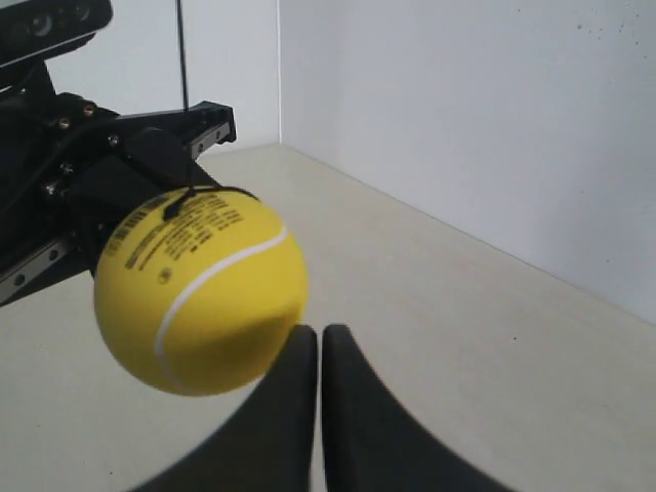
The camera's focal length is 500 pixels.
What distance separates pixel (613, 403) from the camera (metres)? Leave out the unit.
0.430

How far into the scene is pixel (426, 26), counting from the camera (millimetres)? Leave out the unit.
660

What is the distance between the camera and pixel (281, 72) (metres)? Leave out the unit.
0.962

